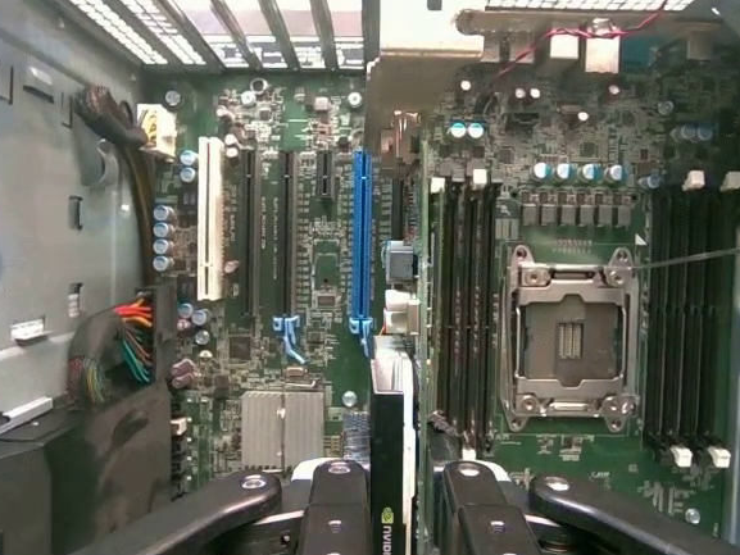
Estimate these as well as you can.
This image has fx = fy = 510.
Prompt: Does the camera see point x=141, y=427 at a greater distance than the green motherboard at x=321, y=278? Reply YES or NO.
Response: NO

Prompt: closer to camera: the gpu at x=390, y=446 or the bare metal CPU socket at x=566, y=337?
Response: gpu

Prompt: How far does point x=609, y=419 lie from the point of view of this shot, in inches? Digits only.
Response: 11.0

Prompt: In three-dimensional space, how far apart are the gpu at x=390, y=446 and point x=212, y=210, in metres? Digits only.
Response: 0.188

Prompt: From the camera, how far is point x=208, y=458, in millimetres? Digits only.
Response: 283

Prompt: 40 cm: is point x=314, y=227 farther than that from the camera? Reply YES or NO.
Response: NO

